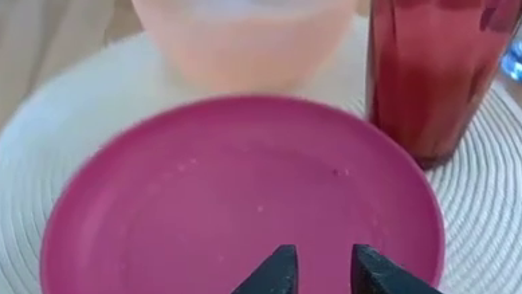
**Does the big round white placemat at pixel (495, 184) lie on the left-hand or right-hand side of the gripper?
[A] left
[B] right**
[B]

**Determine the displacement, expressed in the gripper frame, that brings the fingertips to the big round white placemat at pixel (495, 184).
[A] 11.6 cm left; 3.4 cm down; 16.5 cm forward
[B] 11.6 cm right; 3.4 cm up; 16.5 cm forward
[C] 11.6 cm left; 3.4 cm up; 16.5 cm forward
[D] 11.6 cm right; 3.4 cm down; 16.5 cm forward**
[D]

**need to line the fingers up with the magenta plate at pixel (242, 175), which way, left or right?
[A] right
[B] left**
[B]

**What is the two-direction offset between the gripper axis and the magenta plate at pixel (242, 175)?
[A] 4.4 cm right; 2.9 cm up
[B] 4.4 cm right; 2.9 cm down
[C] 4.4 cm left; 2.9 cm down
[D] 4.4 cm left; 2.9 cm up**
[C]

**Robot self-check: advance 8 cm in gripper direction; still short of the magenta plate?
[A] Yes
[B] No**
[A]

